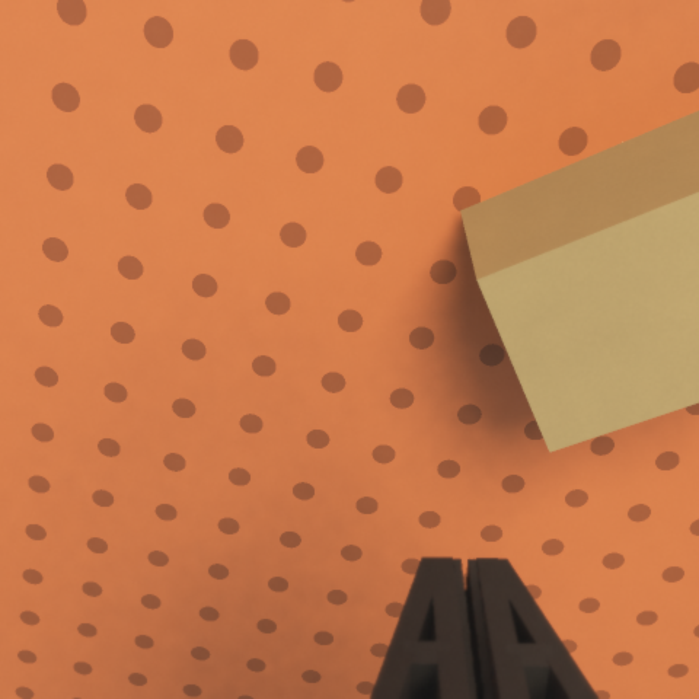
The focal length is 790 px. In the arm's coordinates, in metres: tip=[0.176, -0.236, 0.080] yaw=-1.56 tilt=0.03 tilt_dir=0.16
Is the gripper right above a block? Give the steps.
Block: pixel (656, 270)
Spot straight below the gripper: (430, 275)
Offset right in the image ~ 0.039 m
Offset up in the image ~ 0.019 m
Image right, in the arm's axes = (cos(yaw), sin(yaw)) = (cos(-1.56), sin(-1.56)) = (0.011, -1.000)
Image up, in the arm's axes = (-sin(yaw), cos(yaw)) = (1.000, 0.011)
Move = offset right * image right + offset up * image up = 0.039 * (0.011, -1.000) + 0.019 * (1.000, 0.011) = (0.019, -0.039) m
Target = tip + move = (0.176, -0.236) + (0.019, -0.039) = (0.195, -0.275) m
Length of the move = sqrt(0.019**2 + (-0.039)**2) = 0.043 m
Lined up (within 0.02 m)? 0.043 >= 0.02, so no
